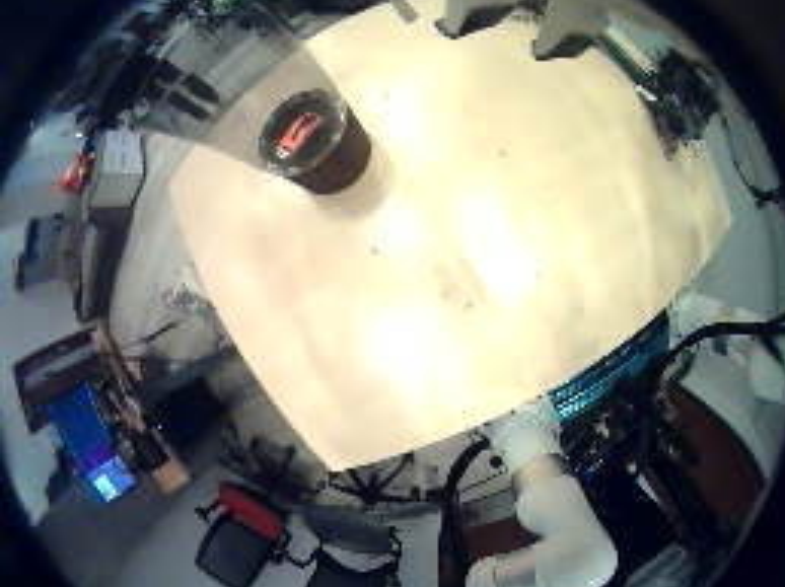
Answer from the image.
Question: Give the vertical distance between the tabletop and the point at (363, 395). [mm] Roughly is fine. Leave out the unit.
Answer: 0

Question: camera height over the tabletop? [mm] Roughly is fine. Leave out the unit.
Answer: 306

